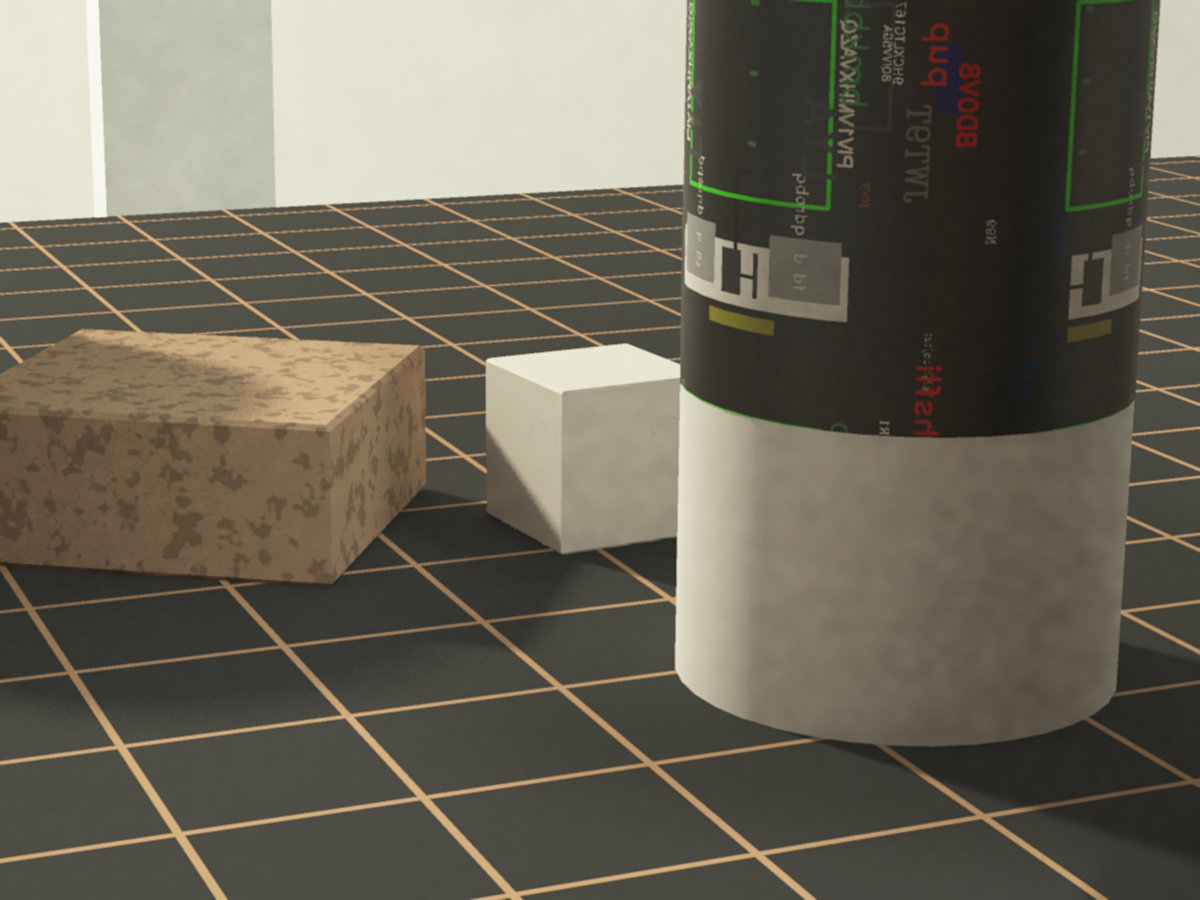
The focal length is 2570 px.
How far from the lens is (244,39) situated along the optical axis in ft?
5.168

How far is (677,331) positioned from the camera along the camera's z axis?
1.852 ft

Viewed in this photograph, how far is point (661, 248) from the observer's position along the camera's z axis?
66.4cm

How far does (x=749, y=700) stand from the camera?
331 millimetres

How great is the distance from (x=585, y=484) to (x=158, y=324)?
195 mm

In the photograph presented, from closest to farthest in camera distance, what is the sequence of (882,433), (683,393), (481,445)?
(882,433), (683,393), (481,445)

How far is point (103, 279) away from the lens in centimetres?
61.6

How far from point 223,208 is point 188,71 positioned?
0.287 ft

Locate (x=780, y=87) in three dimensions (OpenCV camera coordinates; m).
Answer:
(0.022, -0.044, 0.309)

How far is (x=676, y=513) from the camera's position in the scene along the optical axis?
1.343 ft

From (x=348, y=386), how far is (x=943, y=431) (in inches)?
4.75

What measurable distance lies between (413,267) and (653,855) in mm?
361

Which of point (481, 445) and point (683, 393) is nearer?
point (683, 393)

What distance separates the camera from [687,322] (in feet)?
1.094

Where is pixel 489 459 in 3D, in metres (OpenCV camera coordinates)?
(-0.018, 0.002, 0.420)

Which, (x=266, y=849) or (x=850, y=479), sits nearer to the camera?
(x=266, y=849)

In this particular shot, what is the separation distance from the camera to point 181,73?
1.565m
